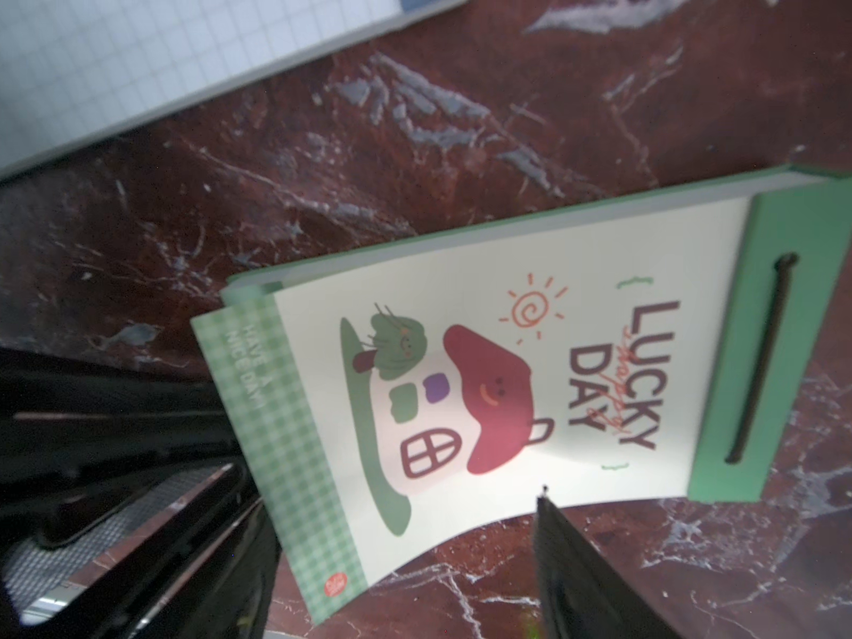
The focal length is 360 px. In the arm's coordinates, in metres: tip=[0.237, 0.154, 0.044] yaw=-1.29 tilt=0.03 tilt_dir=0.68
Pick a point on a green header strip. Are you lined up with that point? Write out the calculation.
Green header strip: at (802, 220)
Spot straight below the gripper: (405, 470)
Gap right in the image ≈ 0.083 m
Gap up in the image ≈ 0.071 m
Image right, in the arm's axes = (cos(yaw), sin(yaw)) = (cos(-1.29), sin(-1.29)) = (0.277, -0.961)
Image up, in the arm's axes = (-sin(yaw), cos(yaw)) = (0.961, 0.277)
Move = gap right × image right + gap up × image up = 0.083 × (0.277, -0.961) + 0.071 × (0.961, 0.277) = (0.091, -0.060) m
Target = tip + move = (0.237, 0.154) + (0.091, -0.060) = (0.328, 0.094) m
Length of the move = √(0.091² + (-0.060)²) = 0.109 m
Lined up (within 0.02 m)? 0.109 ≥ 0.02, so no
